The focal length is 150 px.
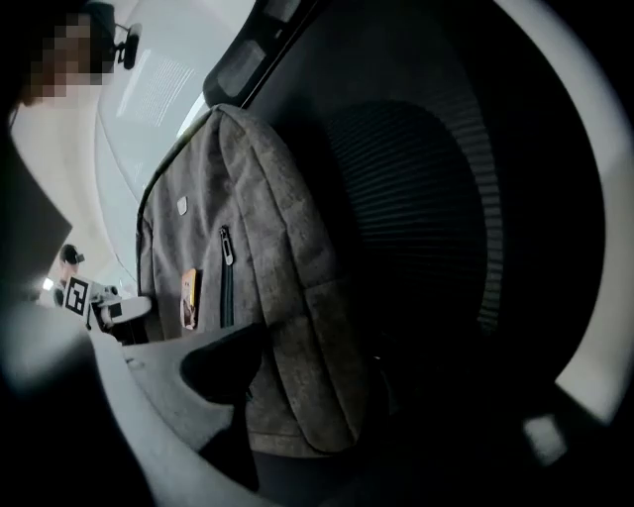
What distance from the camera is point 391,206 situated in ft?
0.317

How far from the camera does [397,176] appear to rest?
0.294ft
